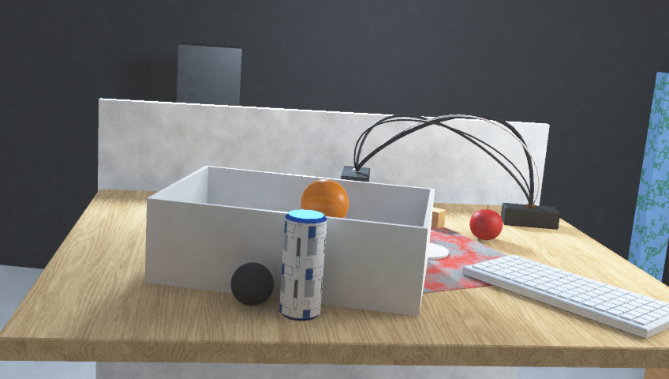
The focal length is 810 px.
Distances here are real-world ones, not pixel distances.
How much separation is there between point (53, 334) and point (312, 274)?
31.3 cm

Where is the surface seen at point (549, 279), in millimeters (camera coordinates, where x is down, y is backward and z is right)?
(135, -1210, 321)

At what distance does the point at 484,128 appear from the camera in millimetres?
1784

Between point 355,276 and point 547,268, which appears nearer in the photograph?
point 355,276

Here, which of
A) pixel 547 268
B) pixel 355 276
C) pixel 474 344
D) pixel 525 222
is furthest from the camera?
pixel 525 222

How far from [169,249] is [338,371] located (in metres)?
0.865

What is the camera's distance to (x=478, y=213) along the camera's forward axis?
4.809 ft

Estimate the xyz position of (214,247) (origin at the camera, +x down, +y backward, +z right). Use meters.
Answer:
(0.078, -1.094, -0.163)

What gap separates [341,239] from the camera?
1064 millimetres

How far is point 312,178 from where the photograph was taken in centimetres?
131.6

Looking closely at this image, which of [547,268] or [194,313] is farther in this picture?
[547,268]

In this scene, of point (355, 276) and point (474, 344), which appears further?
point (355, 276)

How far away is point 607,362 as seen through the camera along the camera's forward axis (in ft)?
3.344

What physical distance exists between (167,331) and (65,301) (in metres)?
0.164

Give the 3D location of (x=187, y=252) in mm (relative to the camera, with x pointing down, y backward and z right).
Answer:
(85, -1101, -200)

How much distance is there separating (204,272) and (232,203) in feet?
0.849

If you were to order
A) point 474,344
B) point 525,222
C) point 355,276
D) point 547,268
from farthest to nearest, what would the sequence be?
point 525,222
point 547,268
point 355,276
point 474,344

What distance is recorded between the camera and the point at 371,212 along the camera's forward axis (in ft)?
4.305

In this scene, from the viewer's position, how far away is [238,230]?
1084mm

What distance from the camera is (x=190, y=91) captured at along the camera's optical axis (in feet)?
9.345

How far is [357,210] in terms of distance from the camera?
4.315 feet

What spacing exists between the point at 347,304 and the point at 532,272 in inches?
12.95

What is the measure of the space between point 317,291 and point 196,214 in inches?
7.87
